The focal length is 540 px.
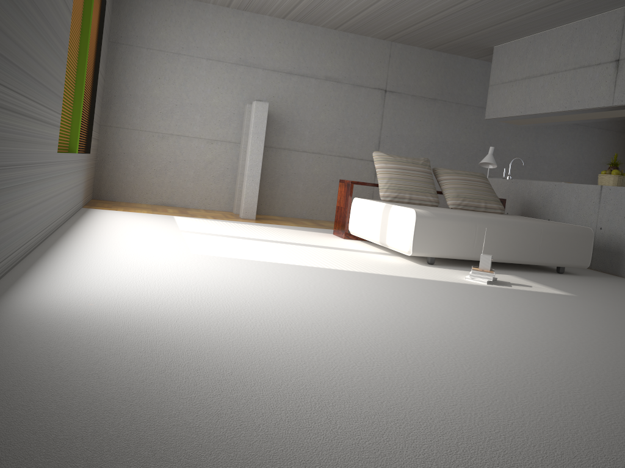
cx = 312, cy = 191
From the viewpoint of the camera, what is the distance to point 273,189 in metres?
8.71

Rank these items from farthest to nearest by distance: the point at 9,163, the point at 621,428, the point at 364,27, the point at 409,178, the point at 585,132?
the point at 585,132, the point at 364,27, the point at 409,178, the point at 9,163, the point at 621,428

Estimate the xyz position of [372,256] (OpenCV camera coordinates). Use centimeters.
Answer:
(58, 65, 528)

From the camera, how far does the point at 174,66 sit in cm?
813

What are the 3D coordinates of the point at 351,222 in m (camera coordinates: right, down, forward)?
(0.46, 0.38, 6.46)

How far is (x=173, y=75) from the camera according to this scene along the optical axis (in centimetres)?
813

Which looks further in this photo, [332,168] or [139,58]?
[332,168]

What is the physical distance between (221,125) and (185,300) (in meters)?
5.87

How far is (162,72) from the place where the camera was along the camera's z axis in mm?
8084

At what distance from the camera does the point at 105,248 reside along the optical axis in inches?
158

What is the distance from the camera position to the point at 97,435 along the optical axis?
138cm

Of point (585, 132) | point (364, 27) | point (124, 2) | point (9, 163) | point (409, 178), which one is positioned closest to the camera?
point (9, 163)

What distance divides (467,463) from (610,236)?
566 cm

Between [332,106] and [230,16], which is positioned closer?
[230,16]

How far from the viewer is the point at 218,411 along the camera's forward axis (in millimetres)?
1591

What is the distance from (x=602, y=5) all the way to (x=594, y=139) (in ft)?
15.8

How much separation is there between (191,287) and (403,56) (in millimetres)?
7155

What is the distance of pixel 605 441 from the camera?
170 cm

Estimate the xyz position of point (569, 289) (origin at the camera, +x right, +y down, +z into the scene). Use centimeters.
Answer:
(224, 86, 472)

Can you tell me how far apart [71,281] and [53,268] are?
34 centimetres

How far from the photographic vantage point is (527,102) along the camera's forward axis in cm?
784

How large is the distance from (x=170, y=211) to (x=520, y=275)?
4.55 metres

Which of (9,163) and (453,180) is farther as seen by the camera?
(453,180)
